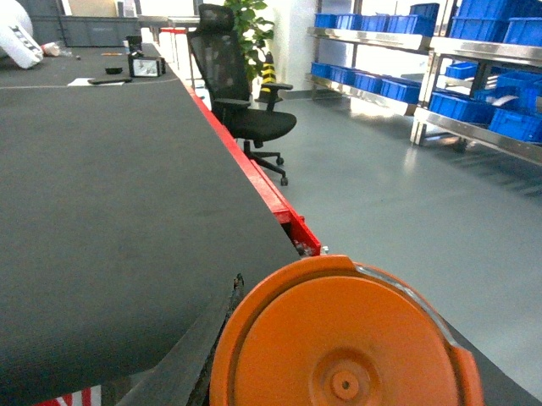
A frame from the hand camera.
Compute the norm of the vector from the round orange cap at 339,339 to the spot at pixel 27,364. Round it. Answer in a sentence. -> I'd say 16 inches.
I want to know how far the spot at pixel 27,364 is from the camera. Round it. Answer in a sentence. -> It's roughly 13 inches from the lens.
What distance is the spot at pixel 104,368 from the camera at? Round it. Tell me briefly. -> 14 inches, roughly.
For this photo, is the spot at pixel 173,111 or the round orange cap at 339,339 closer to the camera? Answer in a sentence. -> The round orange cap at 339,339 is in front.
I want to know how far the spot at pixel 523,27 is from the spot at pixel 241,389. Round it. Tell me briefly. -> 112 inches
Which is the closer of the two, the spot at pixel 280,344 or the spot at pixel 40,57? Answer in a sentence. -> Pretty sure it's the spot at pixel 280,344.
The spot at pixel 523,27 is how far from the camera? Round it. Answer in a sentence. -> The spot at pixel 523,27 sits about 84 inches away.
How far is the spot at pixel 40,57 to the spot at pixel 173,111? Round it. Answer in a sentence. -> I get 49 inches.
